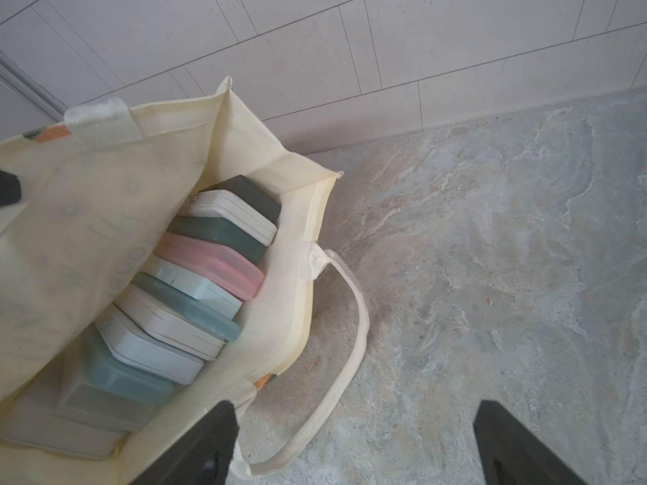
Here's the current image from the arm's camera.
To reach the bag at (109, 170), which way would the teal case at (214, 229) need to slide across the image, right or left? Left.
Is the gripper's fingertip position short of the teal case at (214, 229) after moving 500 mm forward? No.
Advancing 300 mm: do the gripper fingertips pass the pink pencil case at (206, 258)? Yes.
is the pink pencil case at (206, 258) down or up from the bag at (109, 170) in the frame Down.
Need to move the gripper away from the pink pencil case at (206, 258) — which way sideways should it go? Right.
